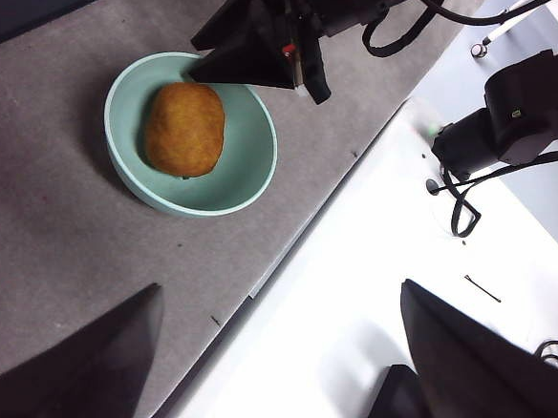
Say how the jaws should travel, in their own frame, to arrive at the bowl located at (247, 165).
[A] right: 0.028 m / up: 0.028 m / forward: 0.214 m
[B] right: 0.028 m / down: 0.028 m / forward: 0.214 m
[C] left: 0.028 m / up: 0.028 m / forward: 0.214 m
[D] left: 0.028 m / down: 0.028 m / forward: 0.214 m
D
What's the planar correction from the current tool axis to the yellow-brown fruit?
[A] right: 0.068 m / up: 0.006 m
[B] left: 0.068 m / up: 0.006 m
B
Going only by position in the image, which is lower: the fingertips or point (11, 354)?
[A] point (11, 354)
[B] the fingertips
A
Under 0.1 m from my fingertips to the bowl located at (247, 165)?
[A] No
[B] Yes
A
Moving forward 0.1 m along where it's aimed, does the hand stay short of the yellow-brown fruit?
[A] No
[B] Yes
B
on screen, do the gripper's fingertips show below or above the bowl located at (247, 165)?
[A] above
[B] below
B
